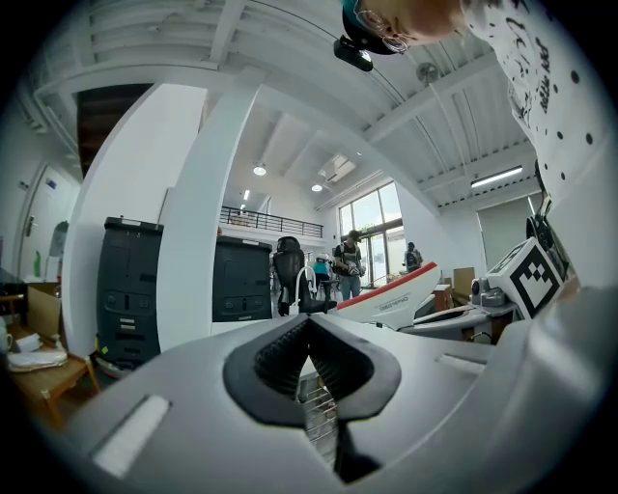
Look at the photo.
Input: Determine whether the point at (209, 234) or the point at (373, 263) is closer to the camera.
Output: The point at (209, 234).
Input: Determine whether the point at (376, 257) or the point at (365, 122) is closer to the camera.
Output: The point at (365, 122).
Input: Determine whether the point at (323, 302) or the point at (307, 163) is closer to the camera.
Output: The point at (323, 302).
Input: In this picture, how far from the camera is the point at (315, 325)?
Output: 0.3 ft.
